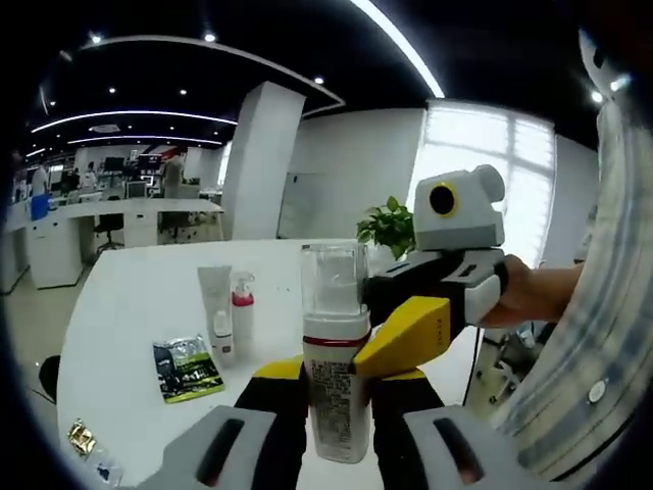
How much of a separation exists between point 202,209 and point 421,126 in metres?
2.797

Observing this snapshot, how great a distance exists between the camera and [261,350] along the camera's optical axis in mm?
393

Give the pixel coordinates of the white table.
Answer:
(132, 306)

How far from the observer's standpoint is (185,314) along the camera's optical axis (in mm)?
416

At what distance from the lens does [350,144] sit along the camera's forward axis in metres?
2.871

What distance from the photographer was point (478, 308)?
94 millimetres

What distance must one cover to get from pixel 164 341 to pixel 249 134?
265.0 cm

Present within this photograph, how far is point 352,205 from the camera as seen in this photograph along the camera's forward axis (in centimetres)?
292.8

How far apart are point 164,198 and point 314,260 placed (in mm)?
3561

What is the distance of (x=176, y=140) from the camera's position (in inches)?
159.37

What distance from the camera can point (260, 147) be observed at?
237.0cm

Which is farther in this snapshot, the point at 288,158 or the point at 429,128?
the point at 288,158

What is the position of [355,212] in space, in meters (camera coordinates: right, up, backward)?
(0.263, 0.629, -2.902)

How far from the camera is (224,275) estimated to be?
0.312 m

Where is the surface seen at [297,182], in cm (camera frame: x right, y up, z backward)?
(-67.5, 132.8, -353.6)

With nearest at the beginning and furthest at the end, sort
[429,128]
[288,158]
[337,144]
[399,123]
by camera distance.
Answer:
[429,128] < [399,123] < [288,158] < [337,144]

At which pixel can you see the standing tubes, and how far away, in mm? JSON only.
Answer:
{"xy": [227, 322], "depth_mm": 306}

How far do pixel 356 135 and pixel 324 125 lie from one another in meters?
0.756

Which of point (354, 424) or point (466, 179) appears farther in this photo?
point (466, 179)
